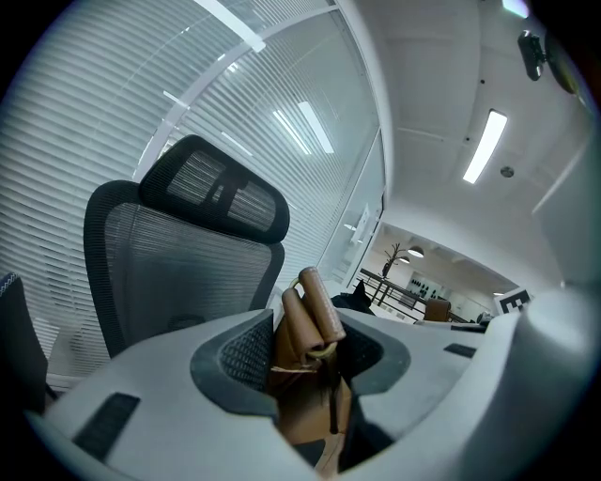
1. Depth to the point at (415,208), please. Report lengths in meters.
2.542 meters.
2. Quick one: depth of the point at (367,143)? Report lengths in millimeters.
1026 millimeters.
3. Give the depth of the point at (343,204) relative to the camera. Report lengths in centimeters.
107.5 centimeters.
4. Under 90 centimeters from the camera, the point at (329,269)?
No.
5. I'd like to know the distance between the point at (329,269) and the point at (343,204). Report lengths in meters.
0.659 meters.
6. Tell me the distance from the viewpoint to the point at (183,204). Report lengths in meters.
0.232 meters.
